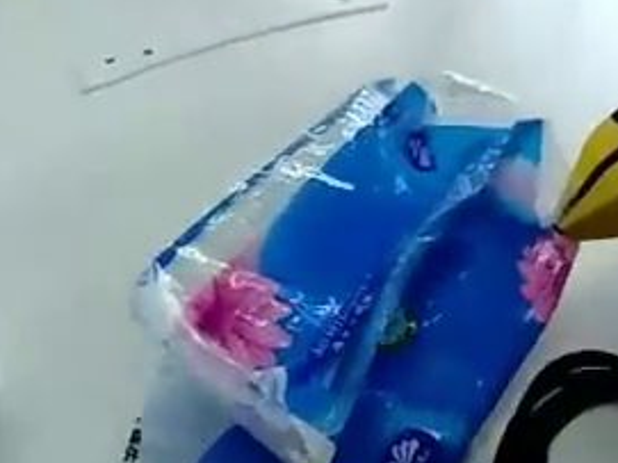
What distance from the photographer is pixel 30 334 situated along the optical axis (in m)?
0.192

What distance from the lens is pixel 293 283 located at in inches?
5.64

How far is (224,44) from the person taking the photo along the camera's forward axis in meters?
0.374

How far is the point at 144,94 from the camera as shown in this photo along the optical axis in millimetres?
323

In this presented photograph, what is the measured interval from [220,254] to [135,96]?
0.742ft

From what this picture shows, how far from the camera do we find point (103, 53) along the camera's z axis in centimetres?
37.7

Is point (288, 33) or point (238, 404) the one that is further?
point (288, 33)

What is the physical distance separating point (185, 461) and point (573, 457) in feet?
0.485

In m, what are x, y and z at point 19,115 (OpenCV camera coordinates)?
(-0.223, -0.097, 0.320)

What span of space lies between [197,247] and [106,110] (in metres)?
0.219

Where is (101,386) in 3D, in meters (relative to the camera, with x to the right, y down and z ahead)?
(-0.085, 0.062, 0.176)

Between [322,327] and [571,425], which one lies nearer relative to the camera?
[322,327]

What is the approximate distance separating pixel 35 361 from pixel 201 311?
0.351ft

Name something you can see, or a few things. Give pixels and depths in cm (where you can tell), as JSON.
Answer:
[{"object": "clear printed wrapper", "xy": [144, 455]}, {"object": "white round table", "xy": [94, 158], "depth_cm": 27.6}, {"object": "blue tissue pack", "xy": [356, 295], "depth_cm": 14.1}, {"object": "thin white strip", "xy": [231, 44], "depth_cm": 37.0}]

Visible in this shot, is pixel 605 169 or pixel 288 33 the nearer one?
pixel 605 169

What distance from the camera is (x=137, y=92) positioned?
12.83 inches

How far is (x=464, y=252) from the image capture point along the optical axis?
6.17 inches

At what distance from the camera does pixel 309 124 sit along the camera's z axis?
290 mm
